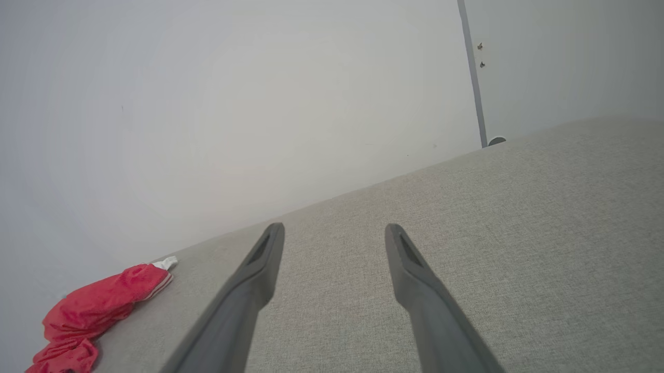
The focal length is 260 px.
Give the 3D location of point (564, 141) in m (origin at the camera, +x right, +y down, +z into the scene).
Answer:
(0.316, -0.061, 0.341)

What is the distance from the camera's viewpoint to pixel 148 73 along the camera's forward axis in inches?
22.10

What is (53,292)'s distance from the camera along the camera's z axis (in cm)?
77.5

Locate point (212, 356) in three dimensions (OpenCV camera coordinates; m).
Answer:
(-0.028, 0.041, 0.061)

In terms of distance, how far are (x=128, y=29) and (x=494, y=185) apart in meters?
0.738

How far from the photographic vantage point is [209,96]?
0.580 meters

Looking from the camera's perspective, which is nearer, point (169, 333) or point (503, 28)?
point (169, 333)

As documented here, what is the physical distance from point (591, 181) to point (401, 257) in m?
0.302

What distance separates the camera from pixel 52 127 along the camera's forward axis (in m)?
0.628

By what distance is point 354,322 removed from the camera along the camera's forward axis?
0.749 feet

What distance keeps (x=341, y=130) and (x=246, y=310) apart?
1.825 feet

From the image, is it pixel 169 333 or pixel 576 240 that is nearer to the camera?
pixel 576 240

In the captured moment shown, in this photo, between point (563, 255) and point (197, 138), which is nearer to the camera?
point (563, 255)

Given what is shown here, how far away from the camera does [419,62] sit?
532mm

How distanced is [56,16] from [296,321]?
79.4 cm

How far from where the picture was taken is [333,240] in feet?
1.114

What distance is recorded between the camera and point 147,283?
40.8 cm

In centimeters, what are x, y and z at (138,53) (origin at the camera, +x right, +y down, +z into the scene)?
(-42.0, -28.8, 54.3)

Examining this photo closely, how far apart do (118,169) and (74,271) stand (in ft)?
1.604

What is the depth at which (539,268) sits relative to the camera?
0.667 ft

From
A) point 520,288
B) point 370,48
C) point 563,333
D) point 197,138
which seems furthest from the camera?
point 197,138

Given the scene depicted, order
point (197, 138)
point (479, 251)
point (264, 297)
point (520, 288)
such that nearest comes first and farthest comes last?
point (264, 297) < point (520, 288) < point (479, 251) < point (197, 138)

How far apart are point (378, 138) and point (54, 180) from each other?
2.990ft
